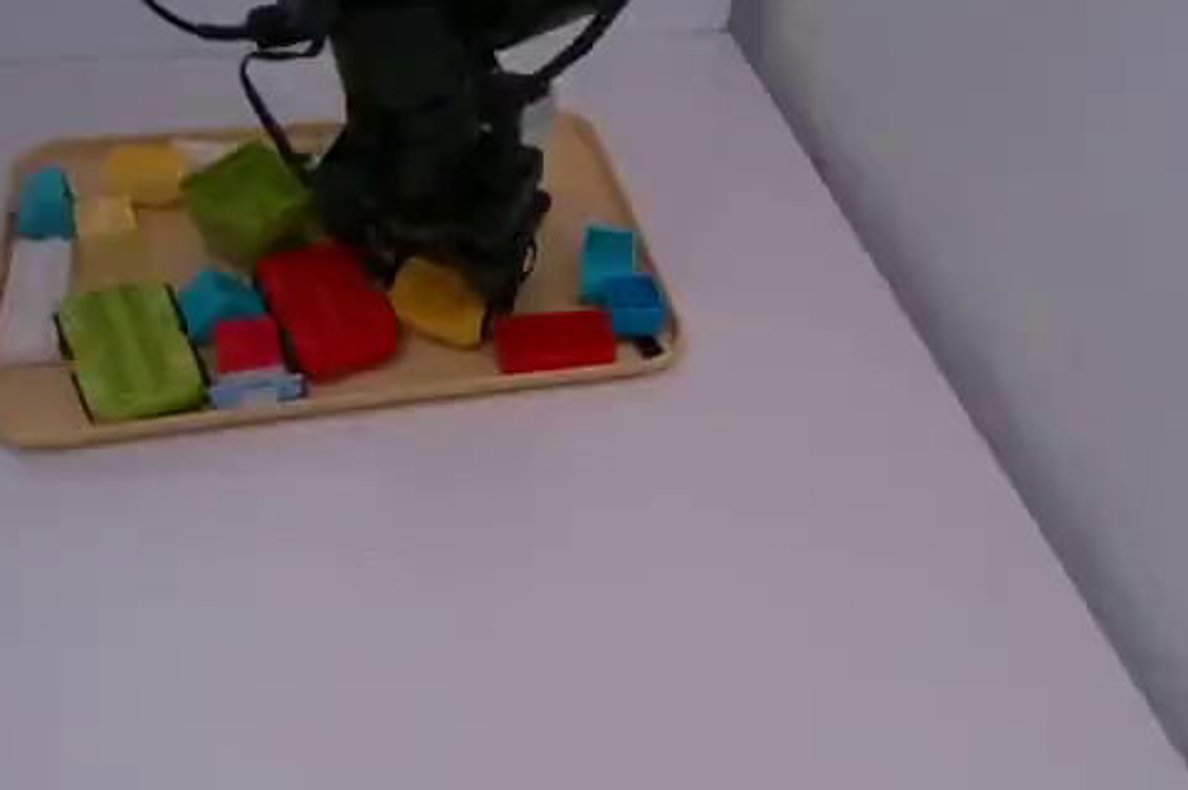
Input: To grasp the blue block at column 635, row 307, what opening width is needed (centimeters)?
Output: 3.4 centimeters
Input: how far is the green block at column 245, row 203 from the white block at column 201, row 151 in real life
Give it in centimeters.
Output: 10.7 centimeters
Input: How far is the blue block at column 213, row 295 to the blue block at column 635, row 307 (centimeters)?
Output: 23.1 centimeters
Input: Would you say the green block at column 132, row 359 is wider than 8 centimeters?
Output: no
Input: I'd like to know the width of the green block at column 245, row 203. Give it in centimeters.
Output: 6.3 centimeters
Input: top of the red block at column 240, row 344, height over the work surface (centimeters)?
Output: 3.1 centimeters
